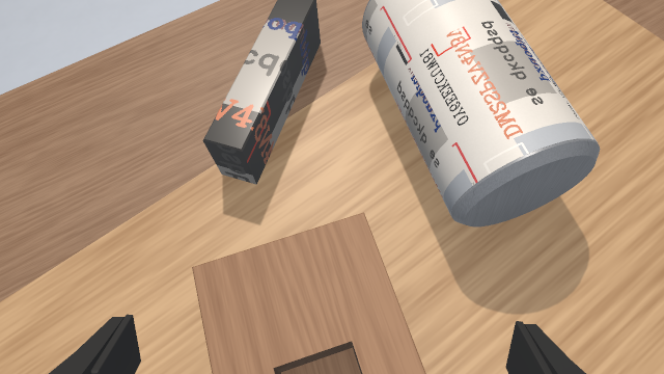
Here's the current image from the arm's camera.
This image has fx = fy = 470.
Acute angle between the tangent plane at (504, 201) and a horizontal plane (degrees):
90
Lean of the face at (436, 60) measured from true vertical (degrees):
54
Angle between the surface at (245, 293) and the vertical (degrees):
90
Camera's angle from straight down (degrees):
26
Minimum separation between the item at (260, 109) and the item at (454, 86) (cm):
2.9
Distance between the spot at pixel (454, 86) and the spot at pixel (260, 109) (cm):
9.1
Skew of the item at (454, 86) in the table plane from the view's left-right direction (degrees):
72
